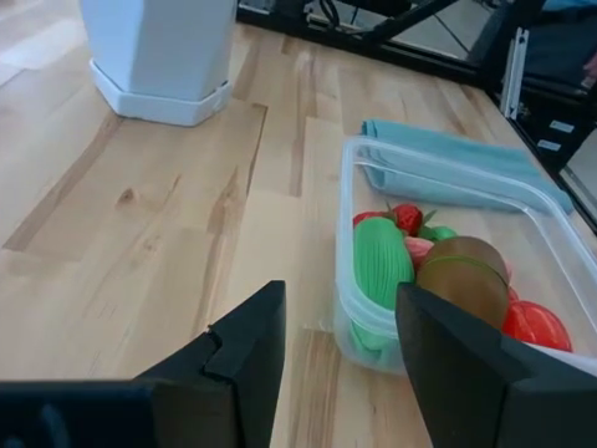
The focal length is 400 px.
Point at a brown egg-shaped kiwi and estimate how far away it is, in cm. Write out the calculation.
Location: (460, 274)
Edges: (430, 251), (508, 294)
Size in pixels = sqrt((508 - 430)**2 + (294 - 251)**2) = 89 px
True size ~ 5.0 cm
Distance = focal length * true size / size in pixels = 400 * 5.0 / 89 = 22.5 cm
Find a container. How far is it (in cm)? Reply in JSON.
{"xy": [496, 210], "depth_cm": 40.8}
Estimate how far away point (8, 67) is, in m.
0.385
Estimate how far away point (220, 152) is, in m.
0.372
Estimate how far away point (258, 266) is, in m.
0.281
